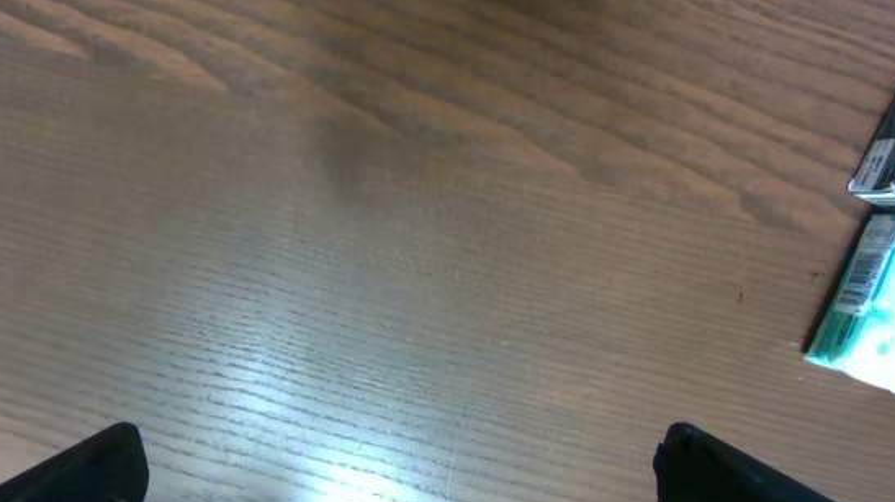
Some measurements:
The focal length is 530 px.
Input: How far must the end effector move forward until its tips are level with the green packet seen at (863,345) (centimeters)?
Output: 12.5 cm
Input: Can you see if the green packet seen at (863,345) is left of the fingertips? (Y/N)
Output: N
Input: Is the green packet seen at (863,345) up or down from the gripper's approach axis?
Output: down
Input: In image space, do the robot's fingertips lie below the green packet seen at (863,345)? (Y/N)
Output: Y
